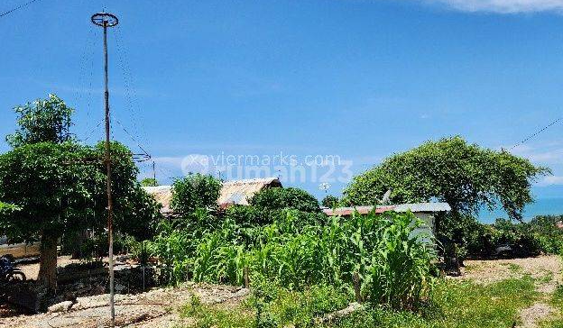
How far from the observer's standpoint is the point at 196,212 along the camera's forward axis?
15.8 meters

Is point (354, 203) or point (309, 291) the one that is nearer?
point (309, 291)

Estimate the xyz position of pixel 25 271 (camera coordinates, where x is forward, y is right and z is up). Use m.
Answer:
(19.02, -11.22, -4.73)

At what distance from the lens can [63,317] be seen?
10.0 m

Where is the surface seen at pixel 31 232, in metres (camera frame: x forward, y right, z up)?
(13.04, -7.52, -2.05)

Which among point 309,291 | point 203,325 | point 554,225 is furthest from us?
point 554,225

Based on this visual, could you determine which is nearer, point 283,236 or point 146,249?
point 283,236

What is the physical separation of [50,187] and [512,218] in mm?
22698

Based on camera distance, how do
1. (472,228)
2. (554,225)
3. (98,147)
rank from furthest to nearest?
(554,225), (472,228), (98,147)

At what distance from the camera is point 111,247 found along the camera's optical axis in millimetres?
9095

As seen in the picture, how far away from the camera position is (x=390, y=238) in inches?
365

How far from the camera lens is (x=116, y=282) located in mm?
14615

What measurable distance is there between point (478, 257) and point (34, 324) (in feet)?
63.5

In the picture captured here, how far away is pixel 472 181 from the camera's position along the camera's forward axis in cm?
2363

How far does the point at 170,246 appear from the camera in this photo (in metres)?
14.1

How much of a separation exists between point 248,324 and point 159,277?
26.6 ft

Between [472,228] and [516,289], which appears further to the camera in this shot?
[472,228]

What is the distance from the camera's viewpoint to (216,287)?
1195 cm

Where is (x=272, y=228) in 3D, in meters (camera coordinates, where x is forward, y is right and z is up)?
(12.82, -0.25, -1.87)

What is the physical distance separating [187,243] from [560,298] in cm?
1026

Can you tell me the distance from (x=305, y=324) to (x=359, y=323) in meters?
1.00

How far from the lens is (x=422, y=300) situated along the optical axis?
389 inches

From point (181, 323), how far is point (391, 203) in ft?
49.2
